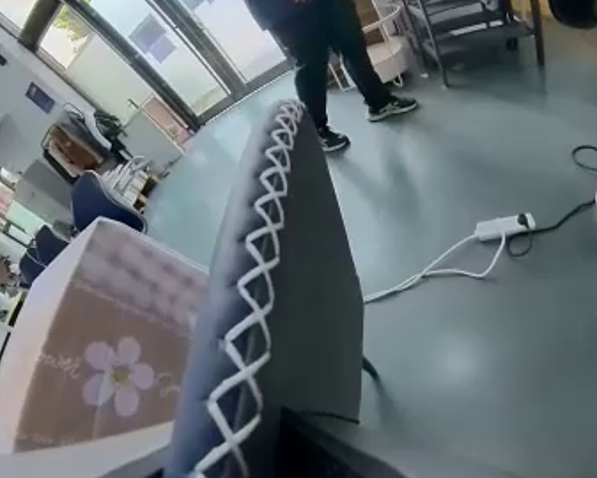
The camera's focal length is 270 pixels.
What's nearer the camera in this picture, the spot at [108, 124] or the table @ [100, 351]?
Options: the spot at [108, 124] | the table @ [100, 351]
the table @ [100, 351]
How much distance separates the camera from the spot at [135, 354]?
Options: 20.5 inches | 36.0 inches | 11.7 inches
20.5 inches
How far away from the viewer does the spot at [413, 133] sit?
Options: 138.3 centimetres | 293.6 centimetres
138.3 centimetres
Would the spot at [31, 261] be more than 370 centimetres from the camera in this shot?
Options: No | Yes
No
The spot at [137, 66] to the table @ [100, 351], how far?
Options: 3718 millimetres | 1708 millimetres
3718 millimetres
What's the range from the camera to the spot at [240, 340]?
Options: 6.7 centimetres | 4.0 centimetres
6.7 centimetres
